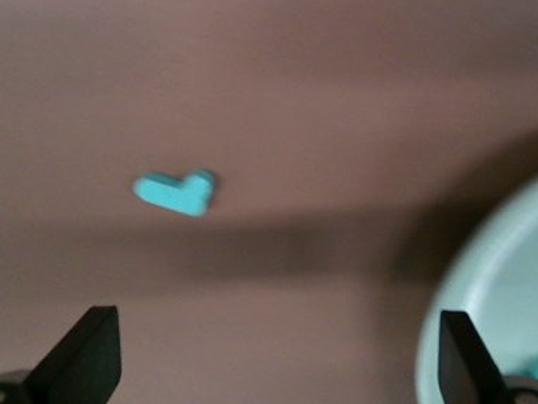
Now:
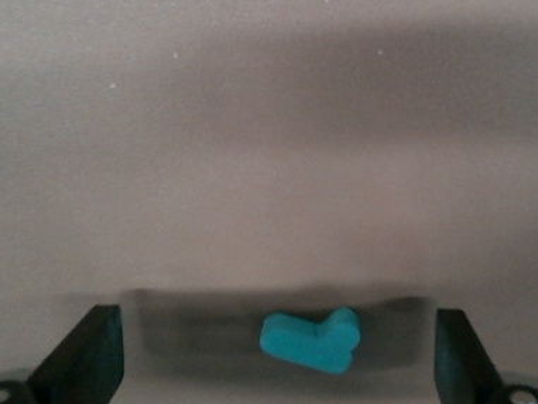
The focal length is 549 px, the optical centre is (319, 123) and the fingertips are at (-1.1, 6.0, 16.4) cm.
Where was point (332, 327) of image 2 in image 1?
[191, 181]
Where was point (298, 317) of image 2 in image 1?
[166, 175]
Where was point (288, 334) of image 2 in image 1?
[158, 185]
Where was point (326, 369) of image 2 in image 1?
[185, 212]
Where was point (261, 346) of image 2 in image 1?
[136, 192]
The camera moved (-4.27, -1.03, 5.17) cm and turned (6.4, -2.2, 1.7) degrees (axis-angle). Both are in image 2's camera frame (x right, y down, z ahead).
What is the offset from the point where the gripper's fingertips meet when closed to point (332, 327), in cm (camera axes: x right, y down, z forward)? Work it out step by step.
Match in image 1: (191, 181)
Lens distortion: small
Without the rotation = (191, 181) rotated by (-6.4, 2.2, -1.7) degrees = (214, 247)
Shift in x = 214 - 332 = -118 px
Pixels from centre = 214 - 319 = -105 px
Depth = (focal length · move right - pixels from centre · move ahead) / shift = (549 · (-4.27) - (-105) · 5.17) / (-118) = (-2344.23 - (-542.85)) / (-118) = -1801.38 / (-118) = 15.3 cm
Right of the camera = (x - centre x) · depth / focal length = (332 - 319) · 15.3 / 549 = 0.4 cm
Down from the camera = (y - centre y) · depth / focal length = (327 - 123) · 15.3 / 549 = 5.7 cm
Offset = (right, down, depth) - fingertips = (0.4, 5.7, 15.3) - (-1.1, 6.0, 16.4) = (1.5, -0.3, -1.1) cm
Between the fingers? yes
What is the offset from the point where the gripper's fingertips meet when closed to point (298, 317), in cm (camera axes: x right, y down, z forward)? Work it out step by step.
Match in image 1: (166, 175)
Lens distortion: small
Without the rotation = (166, 175) rotated by (-6.4, 2.2, -1.7) degrees = (189, 241)
Shift in x = 189 - 298 = -109 px
Pixels from centre = 189 - 319 = -130 px
Depth = (focal length · move right - pixels from centre · move ahead) / shift = (549 · (-4.27) - (-130) · 5.17) / (-109) = (-2344.23 - (-672.1)) / (-109) = -1672.13 / (-109) = 15.3 cm
Right of the camera = (x - centre x) · depth / focal length = (298 - 319) · 15.3 / 549 = -0.6 cm
Down from the camera = (y - centre y) · depth / focal length = (317 - 123) · 15.3 / 549 = 5.4 cm
Offset = (right, down, depth) - fingertips = (-0.6, 5.4, 15.3) - (-1.1, 6.0, 16.4) = (0.5, -0.6, -1.1) cm
Between the fingers? yes
